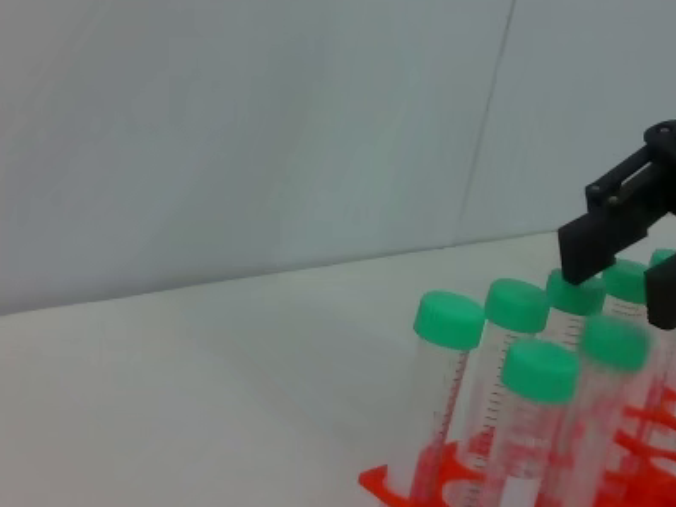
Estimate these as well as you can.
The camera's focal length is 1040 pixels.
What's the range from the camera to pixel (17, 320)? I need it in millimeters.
About 514 millimeters.
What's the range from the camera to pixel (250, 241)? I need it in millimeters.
About 625 millimeters.
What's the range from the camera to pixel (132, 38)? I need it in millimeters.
About 515 millimeters.
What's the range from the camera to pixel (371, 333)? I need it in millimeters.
About 588 millimeters.
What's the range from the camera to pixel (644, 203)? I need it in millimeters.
About 344 millimeters.
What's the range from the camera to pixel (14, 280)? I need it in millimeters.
About 525 millimeters.
